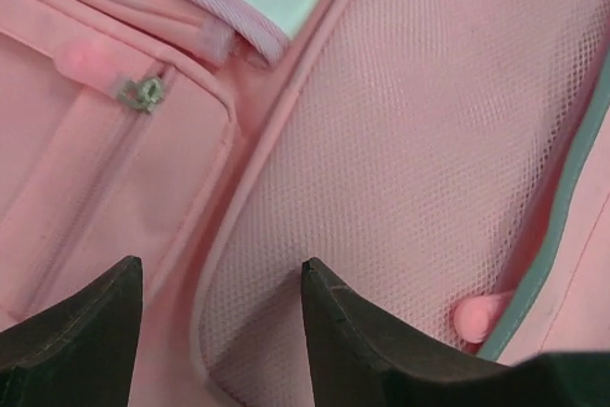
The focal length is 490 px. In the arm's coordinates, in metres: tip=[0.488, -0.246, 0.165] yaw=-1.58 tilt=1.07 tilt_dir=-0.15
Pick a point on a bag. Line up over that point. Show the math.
Bag: pixel (225, 94)
Going straight down, the gripper lands at: (220, 271)
Gap right in the picture ≈ 0.002 m
Gap up in the picture ≈ 0.062 m
Picture right, in the arm's axes = (cos(yaw), sin(yaw)) = (cos(-1.58), sin(-1.58)) = (-0.009, -1.000)
Picture up, in the arm's axes = (-sin(yaw), cos(yaw)) = (1.000, -0.009)
Move = gap right × picture right + gap up × picture up = 0.002 × (-0.009, -1.000) + 0.062 × (1.000, -0.009) = (0.062, -0.003) m
Target = tip + move = (0.488, -0.246) + (0.062, -0.003) = (0.550, -0.249) m
Length of the move = √(0.062² + (-0.003)²) = 0.062 m
Lined up to begin with (within 0.02 m)? 0.062 ≥ 0.02, so no
